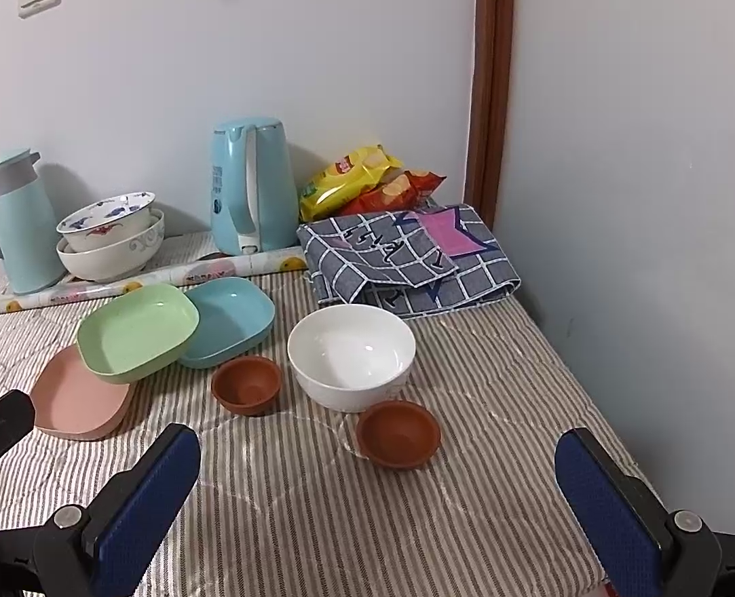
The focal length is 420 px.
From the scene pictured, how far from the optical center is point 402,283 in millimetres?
508

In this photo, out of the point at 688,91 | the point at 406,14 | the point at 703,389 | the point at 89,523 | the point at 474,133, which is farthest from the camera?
the point at 474,133

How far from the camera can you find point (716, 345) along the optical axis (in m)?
0.334

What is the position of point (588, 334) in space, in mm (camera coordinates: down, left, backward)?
(54, -337, -573)

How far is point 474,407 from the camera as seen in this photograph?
40.5 centimetres

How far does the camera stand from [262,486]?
0.327m

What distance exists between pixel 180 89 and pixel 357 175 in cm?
34.8

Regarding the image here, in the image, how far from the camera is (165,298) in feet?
1.545

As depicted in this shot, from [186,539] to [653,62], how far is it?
68.0 cm

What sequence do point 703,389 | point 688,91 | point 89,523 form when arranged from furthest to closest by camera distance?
1. point 703,389
2. point 688,91
3. point 89,523

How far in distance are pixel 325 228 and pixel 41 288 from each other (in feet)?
1.695

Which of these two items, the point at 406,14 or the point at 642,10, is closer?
the point at 642,10

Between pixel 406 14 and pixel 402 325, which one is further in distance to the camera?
pixel 406 14

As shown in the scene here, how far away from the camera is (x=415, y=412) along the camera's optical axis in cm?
36.7

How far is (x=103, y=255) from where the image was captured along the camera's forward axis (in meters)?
0.522

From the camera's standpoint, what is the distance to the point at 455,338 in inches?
19.42

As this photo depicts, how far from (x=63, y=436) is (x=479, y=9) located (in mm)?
894

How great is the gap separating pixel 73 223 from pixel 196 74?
1.078 feet

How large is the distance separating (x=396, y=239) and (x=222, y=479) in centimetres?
38.9

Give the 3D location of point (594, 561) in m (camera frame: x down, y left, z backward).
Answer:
(0.217, -0.188, -0.258)

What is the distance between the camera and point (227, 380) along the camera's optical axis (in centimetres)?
40.5

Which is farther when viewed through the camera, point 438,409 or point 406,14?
point 406,14

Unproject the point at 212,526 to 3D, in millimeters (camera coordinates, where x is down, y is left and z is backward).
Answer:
(188, 130, -293)
